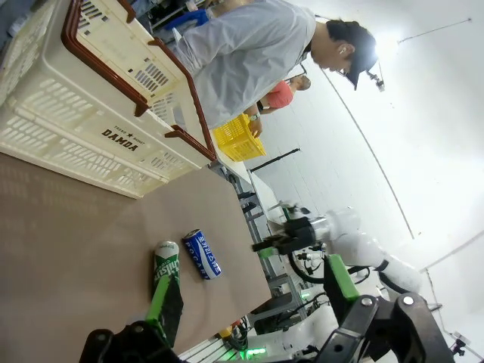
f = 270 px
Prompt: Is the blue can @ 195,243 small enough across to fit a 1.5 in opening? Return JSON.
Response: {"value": false}

